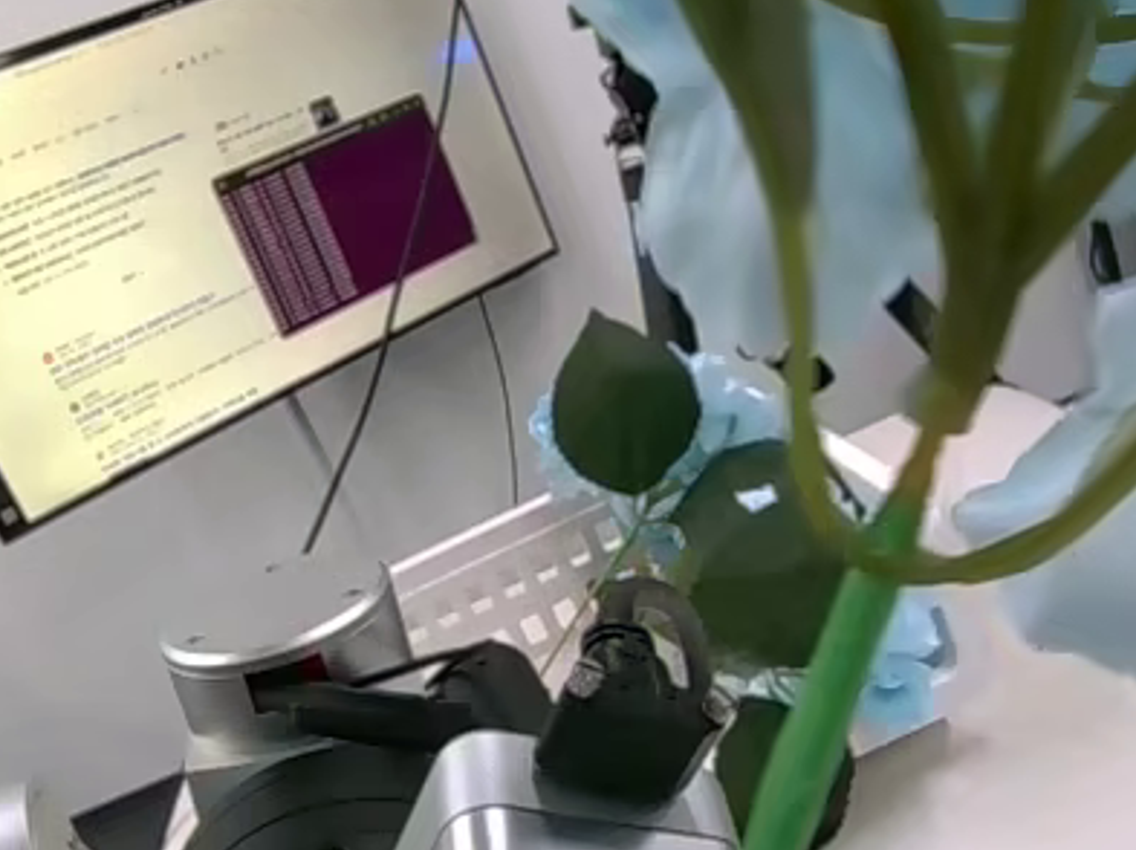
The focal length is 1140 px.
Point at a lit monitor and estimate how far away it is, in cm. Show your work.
Position in the image: (171, 221)
Opposite edges: (101, 22), (236, 419)
Size in the image = sqrt((236 - 101)**2 + (419 - 22)**2) = 419 px
Real size ~ 63.4 cm
Distance = focal length * real size / size in the image = 1140 * 63.4 / 419 = 172.5 cm
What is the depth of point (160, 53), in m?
1.744
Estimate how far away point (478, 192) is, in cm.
204.3
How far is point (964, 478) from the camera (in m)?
0.792
